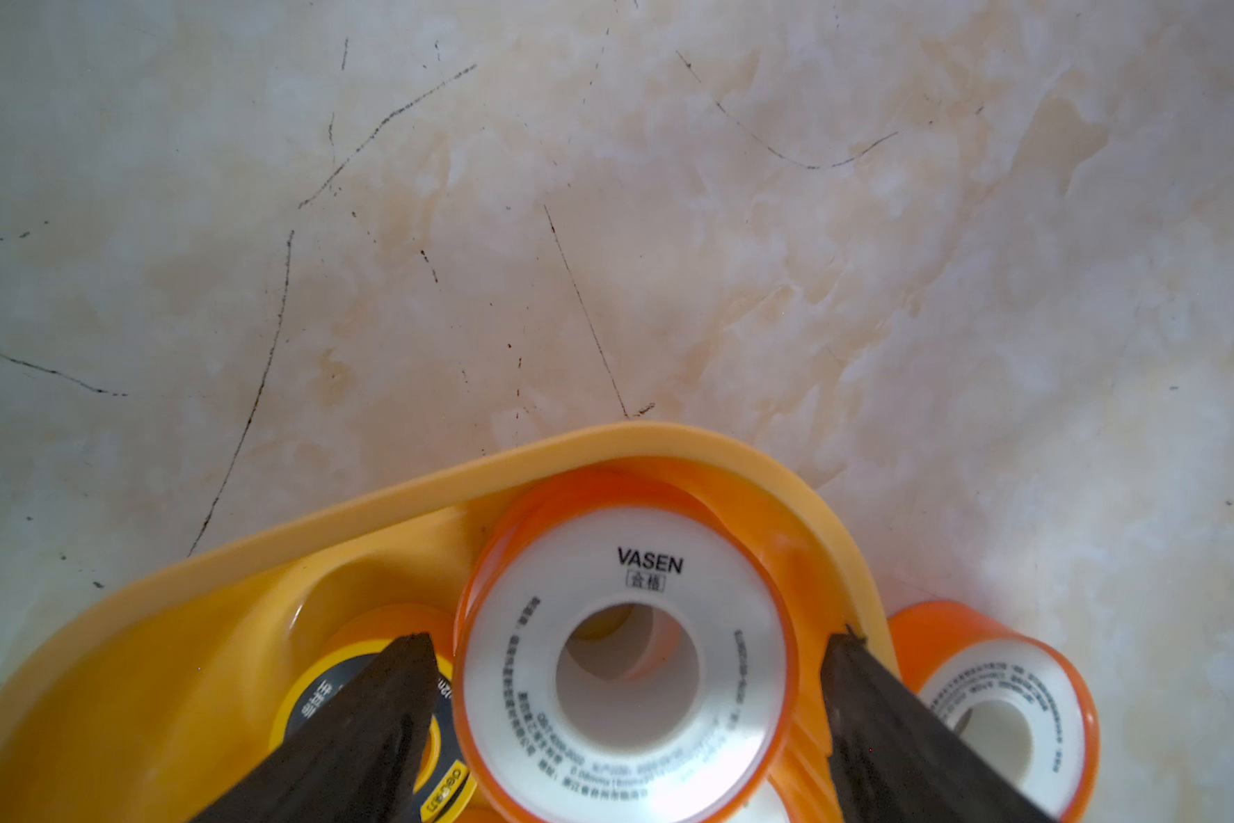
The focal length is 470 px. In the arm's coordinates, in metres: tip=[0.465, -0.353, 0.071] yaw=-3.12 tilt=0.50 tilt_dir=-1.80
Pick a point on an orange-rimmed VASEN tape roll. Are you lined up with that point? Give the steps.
Orange-rimmed VASEN tape roll: at (999, 685)
Where the gripper would land: (594, 581)
Offset right in the image ~ 0.119 m
Offset up in the image ~ -0.029 m
Image right, in the arm's axes = (cos(yaw), sin(yaw)) = (cos(-3.12), sin(-3.12)) = (-1.000, -0.022)
Image up, in the arm's axes = (-sin(yaw), cos(yaw)) = (0.022, -1.000)
Move = offset right * image right + offset up * image up = 0.119 * (-1.000, -0.022) + (-0.029) * (0.022, -1.000) = (-0.120, 0.026) m
New position = tip + move = (0.465, -0.353) + (-0.120, 0.026) = (0.345, -0.327) m
Length of the move = sqrt((-0.120)**2 + 0.026**2) = 0.123 m
Lined up (within 0.02 m)? 0.123 >= 0.02, so no
